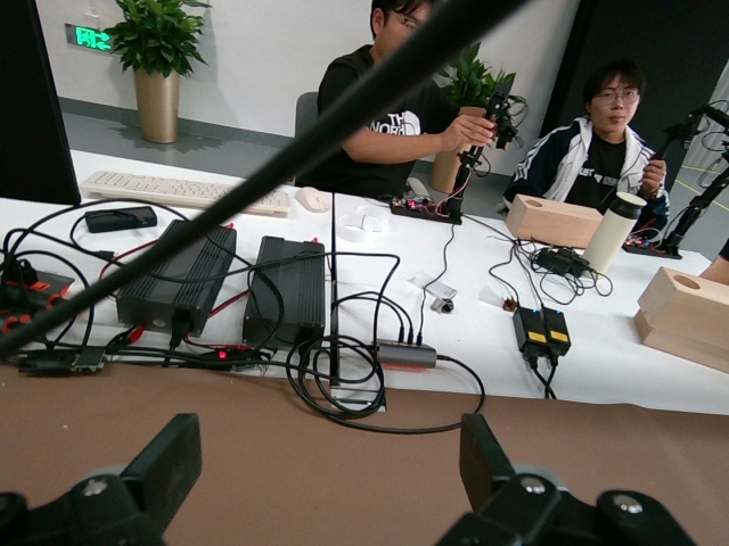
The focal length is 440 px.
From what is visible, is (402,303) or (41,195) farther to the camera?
(402,303)

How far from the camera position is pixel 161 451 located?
0.12 metres

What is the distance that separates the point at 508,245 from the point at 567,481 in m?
0.71

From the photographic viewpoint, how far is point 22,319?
595mm

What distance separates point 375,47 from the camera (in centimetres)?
126.8

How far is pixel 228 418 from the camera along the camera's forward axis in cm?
55.5

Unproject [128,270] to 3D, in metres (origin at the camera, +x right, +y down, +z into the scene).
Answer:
(-0.074, -0.003, 0.135)

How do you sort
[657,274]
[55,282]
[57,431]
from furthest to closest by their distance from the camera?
[657,274]
[55,282]
[57,431]

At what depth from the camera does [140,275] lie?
136mm

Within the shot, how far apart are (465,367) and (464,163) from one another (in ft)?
2.15

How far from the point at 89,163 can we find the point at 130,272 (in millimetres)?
1134

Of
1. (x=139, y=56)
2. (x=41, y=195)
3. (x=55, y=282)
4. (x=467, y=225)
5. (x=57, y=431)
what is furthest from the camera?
(x=139, y=56)

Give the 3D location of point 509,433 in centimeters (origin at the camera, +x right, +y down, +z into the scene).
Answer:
(20.3, 22.3, 62.8)

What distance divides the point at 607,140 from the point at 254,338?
5.151ft

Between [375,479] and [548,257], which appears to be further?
[548,257]

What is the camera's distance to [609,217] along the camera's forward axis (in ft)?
3.43

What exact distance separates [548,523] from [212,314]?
681 millimetres

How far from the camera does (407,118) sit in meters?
1.30

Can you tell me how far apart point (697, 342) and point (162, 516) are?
1.04 metres

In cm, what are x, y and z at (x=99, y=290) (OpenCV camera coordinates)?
(-8.7, 0.4, 14.2)

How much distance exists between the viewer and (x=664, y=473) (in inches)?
24.62

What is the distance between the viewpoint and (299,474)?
512 millimetres

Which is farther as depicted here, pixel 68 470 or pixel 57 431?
pixel 57 431
